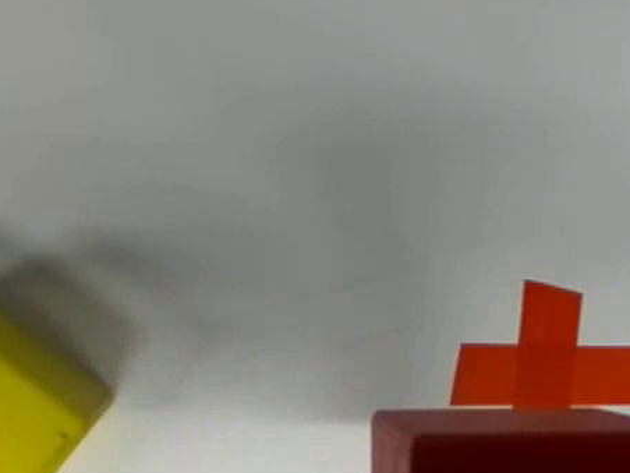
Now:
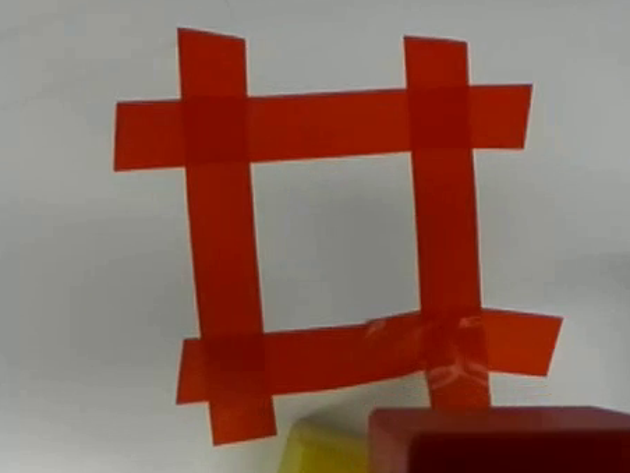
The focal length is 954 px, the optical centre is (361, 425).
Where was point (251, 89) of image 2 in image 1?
[581, 339]
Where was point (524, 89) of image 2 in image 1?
out of view
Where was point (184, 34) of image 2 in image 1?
[530, 285]
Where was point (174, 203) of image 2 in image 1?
hidden
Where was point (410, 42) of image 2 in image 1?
out of view
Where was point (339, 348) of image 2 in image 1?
out of view
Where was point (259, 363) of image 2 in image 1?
out of view
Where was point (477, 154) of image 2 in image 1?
out of view
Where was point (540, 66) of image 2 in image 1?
out of view
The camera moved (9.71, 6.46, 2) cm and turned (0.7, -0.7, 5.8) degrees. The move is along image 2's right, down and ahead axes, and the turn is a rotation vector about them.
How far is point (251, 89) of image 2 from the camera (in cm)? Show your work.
Same point in image 1: (581, 339)
Lens distortion: small
Without the rotation = (581, 339) rotated by (-0.7, 0.7, -5.8) degrees = (584, 328)
Disparity in x = 584 - 251 = 333 px
Pixels from centre = 584 - 361 = 223 px
Depth = (focal length * move right - pixels from centre * move ahead) / disparity = (954 * 9.71 - 223 * 2) / 333 = (9263.34 - 446) / 333 = 8817.34 / 333 = 26.5 cm
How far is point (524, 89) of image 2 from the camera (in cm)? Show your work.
Same point in image 1: out of view, so can't triangulate
Estimated depth: about 27.7 cm
